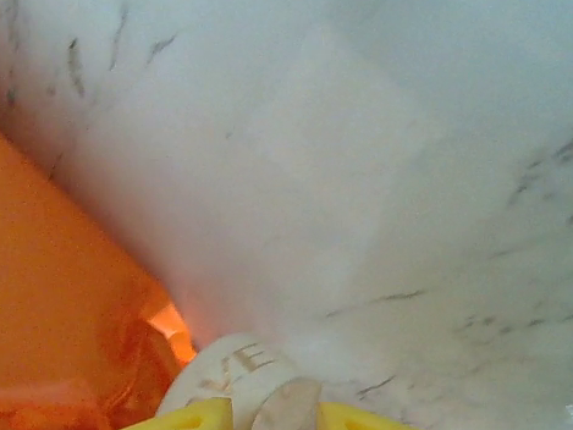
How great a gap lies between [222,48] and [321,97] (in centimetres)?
2.3

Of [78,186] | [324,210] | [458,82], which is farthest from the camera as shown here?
[78,186]

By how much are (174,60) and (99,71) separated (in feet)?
0.091

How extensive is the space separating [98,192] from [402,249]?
9.5 centimetres

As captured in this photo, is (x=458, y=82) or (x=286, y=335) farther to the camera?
(x=286, y=335)

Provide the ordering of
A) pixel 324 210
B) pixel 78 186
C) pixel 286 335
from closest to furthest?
pixel 324 210 < pixel 286 335 < pixel 78 186

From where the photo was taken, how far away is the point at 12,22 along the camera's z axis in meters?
0.131

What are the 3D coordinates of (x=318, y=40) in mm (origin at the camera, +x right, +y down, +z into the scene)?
(5, -28, 80)

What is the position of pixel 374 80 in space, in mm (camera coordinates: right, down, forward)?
(14, -21, 77)

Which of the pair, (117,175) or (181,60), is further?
(117,175)

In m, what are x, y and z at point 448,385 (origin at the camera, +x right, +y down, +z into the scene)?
(0.031, 0.033, 0.092)

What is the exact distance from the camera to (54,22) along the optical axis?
0.120 meters

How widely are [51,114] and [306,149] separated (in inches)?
3.47

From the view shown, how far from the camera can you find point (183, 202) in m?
0.118

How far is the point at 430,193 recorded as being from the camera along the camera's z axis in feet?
0.258

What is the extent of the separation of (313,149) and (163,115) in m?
0.040

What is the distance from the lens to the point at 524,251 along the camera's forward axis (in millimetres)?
73

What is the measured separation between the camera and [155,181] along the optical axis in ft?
0.399

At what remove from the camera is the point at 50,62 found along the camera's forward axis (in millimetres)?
128

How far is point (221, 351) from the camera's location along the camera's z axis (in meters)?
0.121

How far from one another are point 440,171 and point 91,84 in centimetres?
9.0

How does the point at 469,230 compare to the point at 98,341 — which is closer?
the point at 469,230

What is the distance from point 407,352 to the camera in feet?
0.312
